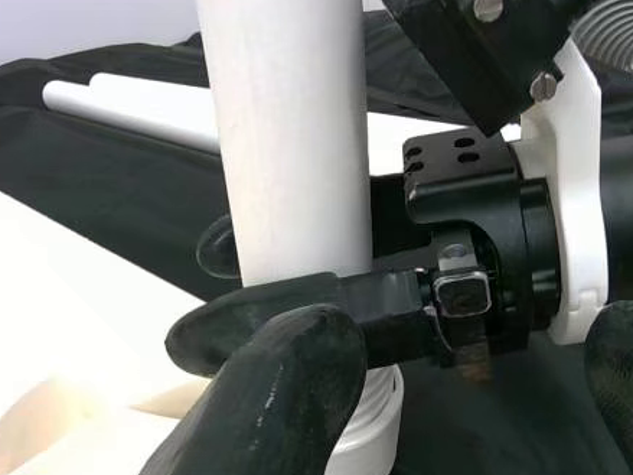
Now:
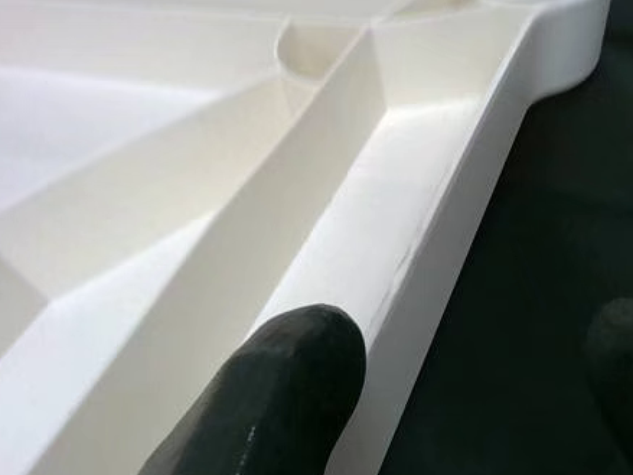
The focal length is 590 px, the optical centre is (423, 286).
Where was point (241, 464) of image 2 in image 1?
on the gripper
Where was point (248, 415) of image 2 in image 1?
on the gripper
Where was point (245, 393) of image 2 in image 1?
on the gripper
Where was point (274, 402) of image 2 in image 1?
on the gripper
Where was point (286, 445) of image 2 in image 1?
on the gripper
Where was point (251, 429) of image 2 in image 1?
on the gripper
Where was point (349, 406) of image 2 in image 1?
on the gripper
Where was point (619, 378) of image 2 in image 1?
on the gripper
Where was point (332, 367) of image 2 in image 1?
on the gripper
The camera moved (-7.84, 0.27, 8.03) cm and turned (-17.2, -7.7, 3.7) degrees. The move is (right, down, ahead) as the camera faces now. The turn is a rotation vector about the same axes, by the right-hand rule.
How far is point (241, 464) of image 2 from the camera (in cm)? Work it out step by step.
Same point in image 1: it moves with the camera, so can't triangulate
Depth by eye ~ 5.9 cm
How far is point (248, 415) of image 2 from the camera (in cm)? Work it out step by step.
Same point in image 1: it moves with the camera, so can't triangulate
Depth by eye ~ 6.4 cm
